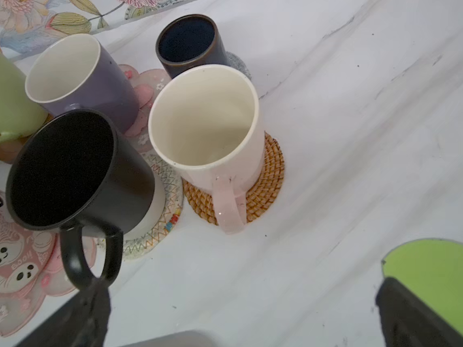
After going 10 cm forward, am I still short of the white woven coaster at (165, 219)? (yes/no)
yes

The distance from the gripper fingertips to the cream cup at (206, 119) is what? Round it. Answer in a sentence.
Measured from the fingertips, the cream cup at (206, 119) is 17 cm away.

How far ahead along the tool axis is the black cup at (73, 169) from the TCP? Round it. Answer in a sentence.
To be level with the black cup at (73, 169), the gripper must still advance 15 cm.

How far to the side of the end effector does the black cup at (73, 169) lie? Round it. Answer in a sentence.
Compared with the fingertips, the black cup at (73, 169) sits off to the side by 15 cm to the left.

How far is the white woven coaster at (165, 219) laterally from where the fingertips are? Round it. Answer in a sentence.
The side-to-side move that centers the gripper on the white woven coaster at (165, 219) is 7 cm to the left.

